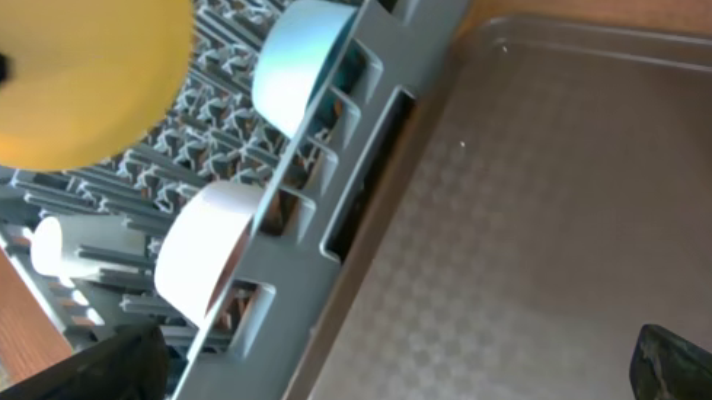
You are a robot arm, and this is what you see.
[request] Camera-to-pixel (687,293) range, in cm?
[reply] 25.5 cm
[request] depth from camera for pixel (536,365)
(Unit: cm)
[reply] 29.1 cm
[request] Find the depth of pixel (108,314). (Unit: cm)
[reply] 47.8 cm
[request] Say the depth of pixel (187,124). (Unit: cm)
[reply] 56.6 cm
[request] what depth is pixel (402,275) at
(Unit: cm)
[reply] 36.4 cm
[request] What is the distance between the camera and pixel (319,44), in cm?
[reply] 32.2 cm
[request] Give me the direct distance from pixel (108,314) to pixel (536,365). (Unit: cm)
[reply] 40.0 cm
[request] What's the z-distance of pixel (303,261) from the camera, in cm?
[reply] 37.0 cm
